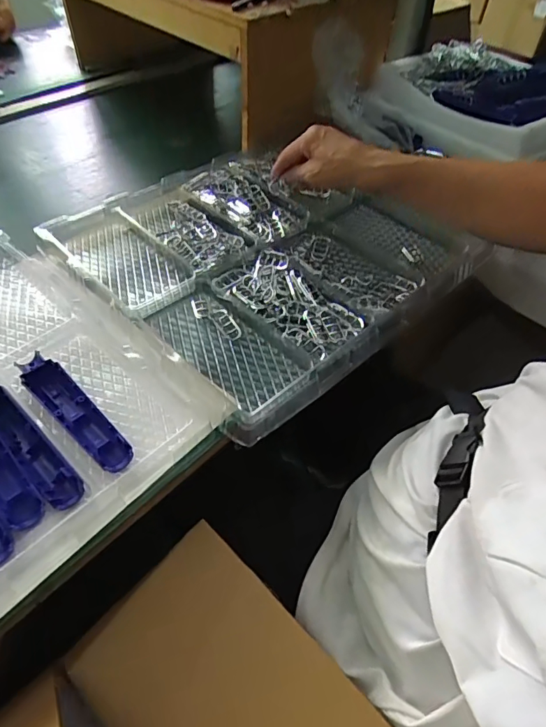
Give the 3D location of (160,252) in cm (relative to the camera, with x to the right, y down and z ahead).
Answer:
(-14.8, -14.5, 62.8)

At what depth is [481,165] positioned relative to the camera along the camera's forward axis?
0.548m

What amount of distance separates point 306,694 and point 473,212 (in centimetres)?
53.2

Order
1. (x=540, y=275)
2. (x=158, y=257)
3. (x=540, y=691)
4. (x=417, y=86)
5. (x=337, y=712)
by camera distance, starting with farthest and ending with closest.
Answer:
(x=540, y=275) → (x=417, y=86) → (x=158, y=257) → (x=337, y=712) → (x=540, y=691)

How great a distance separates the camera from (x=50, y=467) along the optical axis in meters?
0.428

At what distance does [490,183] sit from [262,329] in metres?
0.309

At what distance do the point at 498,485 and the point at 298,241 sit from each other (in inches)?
16.77

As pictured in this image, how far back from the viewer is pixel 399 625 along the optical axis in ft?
1.305

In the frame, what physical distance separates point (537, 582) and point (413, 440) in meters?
0.235

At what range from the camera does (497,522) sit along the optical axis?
30.9 centimetres

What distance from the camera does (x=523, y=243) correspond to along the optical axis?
1.793 ft

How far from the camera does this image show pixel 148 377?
1.654 ft

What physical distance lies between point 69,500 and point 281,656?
0.803 feet

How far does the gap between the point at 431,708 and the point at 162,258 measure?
0.549 meters

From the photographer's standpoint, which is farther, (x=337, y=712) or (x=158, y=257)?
(x=158, y=257)

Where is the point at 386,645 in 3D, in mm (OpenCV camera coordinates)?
(102, 255, 431)

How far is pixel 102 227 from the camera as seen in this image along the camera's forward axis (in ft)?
2.185

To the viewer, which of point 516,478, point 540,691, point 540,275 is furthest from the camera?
point 540,275

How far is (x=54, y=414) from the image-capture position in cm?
45.8

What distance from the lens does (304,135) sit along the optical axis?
576mm

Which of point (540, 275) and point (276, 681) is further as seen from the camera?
point (540, 275)

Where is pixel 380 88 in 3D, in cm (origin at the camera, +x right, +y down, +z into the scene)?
(19.8, -50.4, 87.6)

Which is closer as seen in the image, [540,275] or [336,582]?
[336,582]
